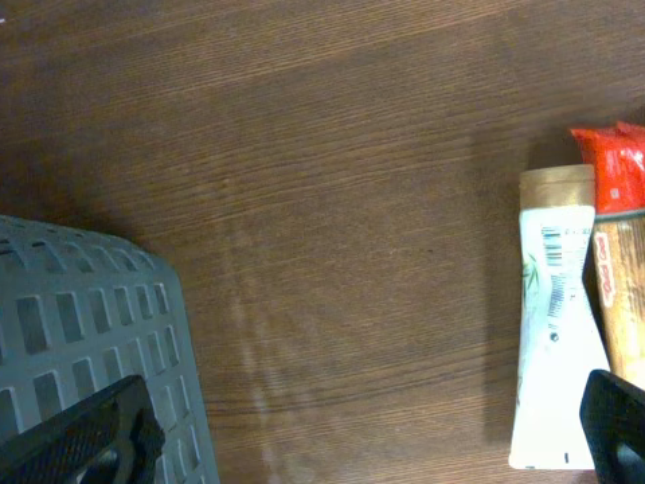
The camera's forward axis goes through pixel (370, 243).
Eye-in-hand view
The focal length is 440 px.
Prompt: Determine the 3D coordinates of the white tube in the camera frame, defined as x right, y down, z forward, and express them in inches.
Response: [5.1, 2.6, 11.6]

